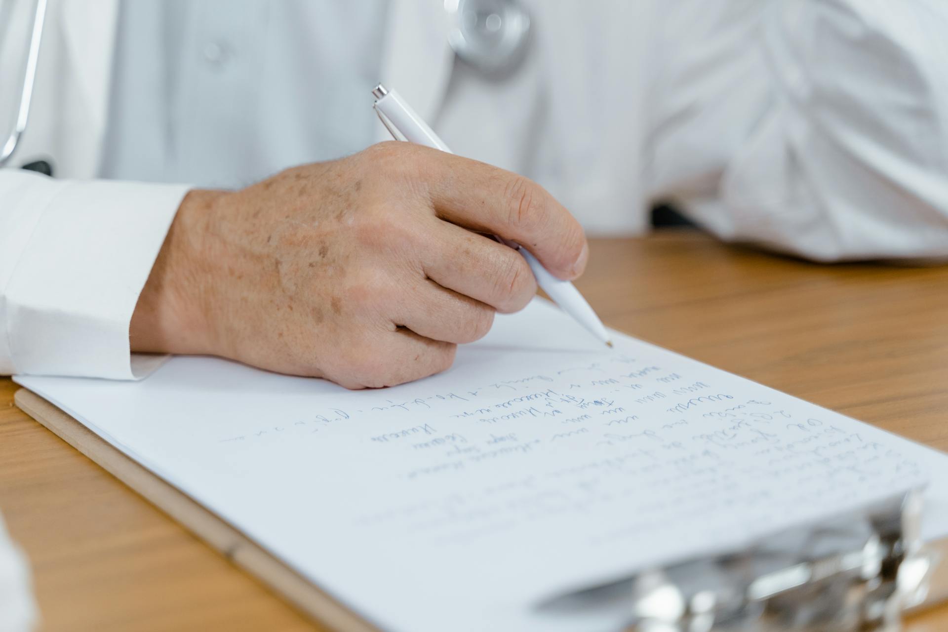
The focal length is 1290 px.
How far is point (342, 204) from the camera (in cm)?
47.0
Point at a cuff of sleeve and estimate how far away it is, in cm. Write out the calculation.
Position in the image: (88, 279)
Edge pixels: (47, 374), (130, 184)
Span in pixels = √((130 - 47)² + (374 - 184)²) = 207 px
True span ≈ 7.7 cm
Distance from the camera = focal length × true span / span in pixels = 1290 × 7.7 / 207 = 48.0 cm
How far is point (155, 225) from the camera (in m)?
0.496
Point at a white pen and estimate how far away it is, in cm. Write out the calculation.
Position in the image: (428, 138)
Edge pixels: (375, 87), (611, 345)
Span in pixels = √((611 - 375)² + (345 - 87)²) = 350 px
True span ≈ 13.2 cm
Distance from the camera = focal length × true span / span in pixels = 1290 × 13.2 / 350 = 48.7 cm
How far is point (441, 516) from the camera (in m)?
0.366
